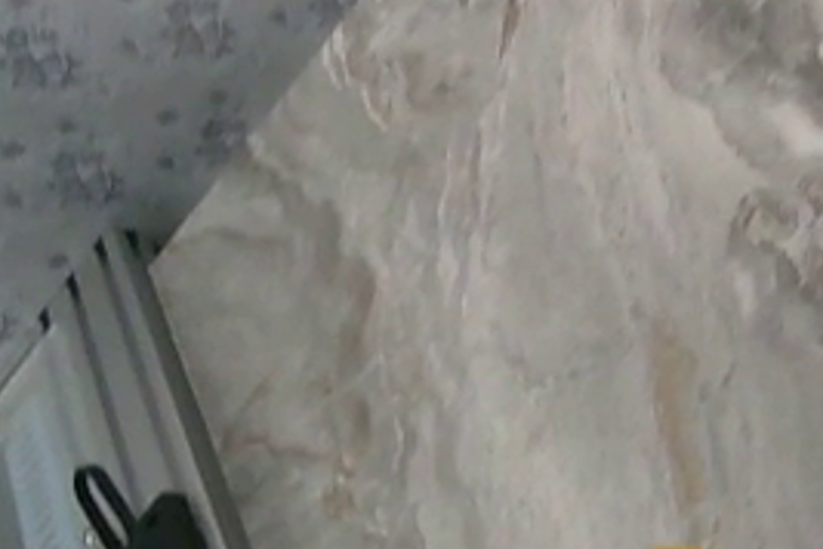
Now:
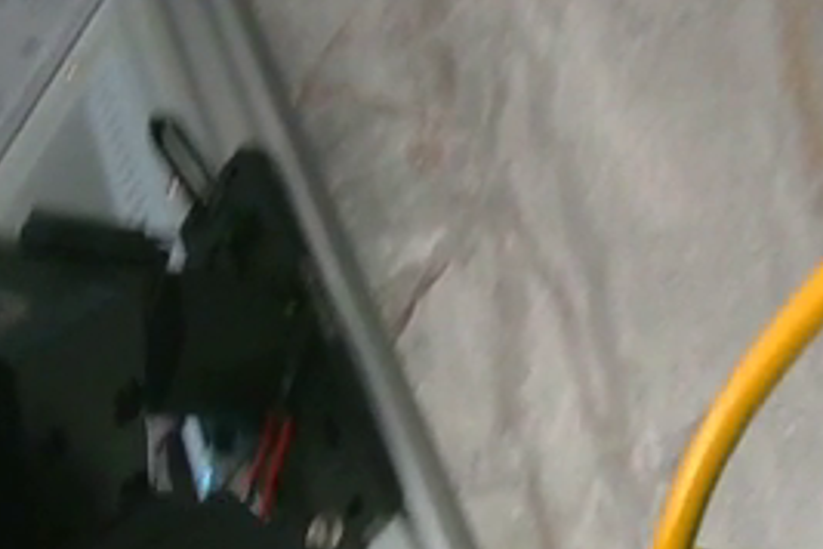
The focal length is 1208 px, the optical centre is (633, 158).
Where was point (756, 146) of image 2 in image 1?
[637, 488]
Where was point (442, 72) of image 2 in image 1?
[356, 422]
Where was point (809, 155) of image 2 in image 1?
[681, 495]
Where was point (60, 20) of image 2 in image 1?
out of view
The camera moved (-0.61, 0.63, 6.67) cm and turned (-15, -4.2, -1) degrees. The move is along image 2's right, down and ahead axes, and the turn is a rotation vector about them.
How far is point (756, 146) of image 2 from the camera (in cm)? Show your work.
In image 1: (637, 488)
Lens distortion: small
With the camera's turn undone = (637, 488) rotated by (15, 4.2, 1) degrees = (722, 165)
Disparity in x = 722 - 756 = -34 px
Pixels from centre = 722 - 633 = 89 px
Depth = (focal length * move right - pixels from centre * move ahead) / disparity = (1208 * (-0.61) - 89 * 6.67) / (-34) = (-736.88 - 593.63) / (-34) = -1330.51 / (-34) = 39.1 cm
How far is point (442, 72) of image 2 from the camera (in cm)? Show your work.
In image 1: (356, 422)
Lens distortion: small
With the camera's turn undone = (356, 422) rotated by (15, 4.2, 1) degrees = (451, 96)
Disparity in y = 96 - 72 = 24 px
Pixels from centre = 96 - 158 = -62 px
Depth = (focal length * move down - pixels from centre * move ahead) / disparity = (1208 * 0.63 - (-62) * 6.67) / 24 = (761.04 - (-413.54)) / 24 = 1174.58 / 24 = 48.9 cm
